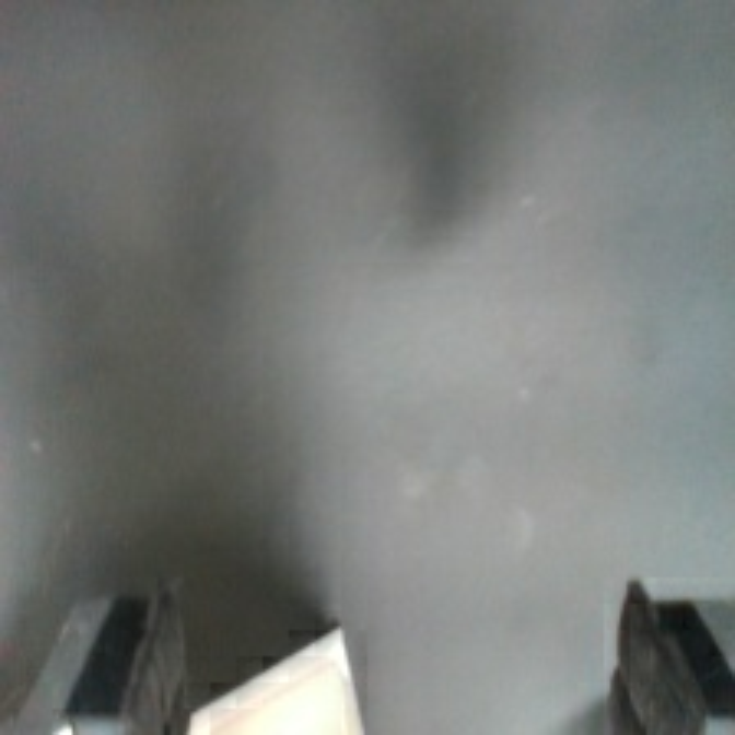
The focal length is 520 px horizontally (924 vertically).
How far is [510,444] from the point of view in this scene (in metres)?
0.124

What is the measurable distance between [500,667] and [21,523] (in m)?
0.119

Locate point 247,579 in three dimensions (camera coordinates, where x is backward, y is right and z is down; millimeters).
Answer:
(-119, -29, 28)

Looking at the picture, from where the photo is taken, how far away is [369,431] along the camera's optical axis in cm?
11.4

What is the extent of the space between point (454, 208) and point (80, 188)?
6.6cm

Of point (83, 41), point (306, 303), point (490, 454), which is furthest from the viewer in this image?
point (490, 454)

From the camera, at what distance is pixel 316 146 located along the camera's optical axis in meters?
0.092

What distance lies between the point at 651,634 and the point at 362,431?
0.192ft

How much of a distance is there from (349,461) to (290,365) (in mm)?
20

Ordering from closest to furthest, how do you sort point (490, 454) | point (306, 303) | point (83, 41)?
point (83, 41) < point (306, 303) < point (490, 454)

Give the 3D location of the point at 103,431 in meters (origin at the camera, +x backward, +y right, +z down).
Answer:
(-0.100, -0.052, 0.008)

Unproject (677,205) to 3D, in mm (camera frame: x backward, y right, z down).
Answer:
(-113, 66, -19)

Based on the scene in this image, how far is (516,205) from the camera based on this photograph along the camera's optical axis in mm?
105

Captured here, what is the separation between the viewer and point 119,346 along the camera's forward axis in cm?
9.6

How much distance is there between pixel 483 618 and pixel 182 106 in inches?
4.07

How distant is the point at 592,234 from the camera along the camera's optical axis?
0.111m

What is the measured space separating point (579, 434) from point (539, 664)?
0.046m

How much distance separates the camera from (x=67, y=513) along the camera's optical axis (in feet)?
0.341

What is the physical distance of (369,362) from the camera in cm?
10.8

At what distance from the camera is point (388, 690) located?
5.55 inches

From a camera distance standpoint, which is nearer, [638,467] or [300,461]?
[300,461]

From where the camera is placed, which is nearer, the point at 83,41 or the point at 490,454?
the point at 83,41

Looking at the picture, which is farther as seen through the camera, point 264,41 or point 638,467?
point 638,467
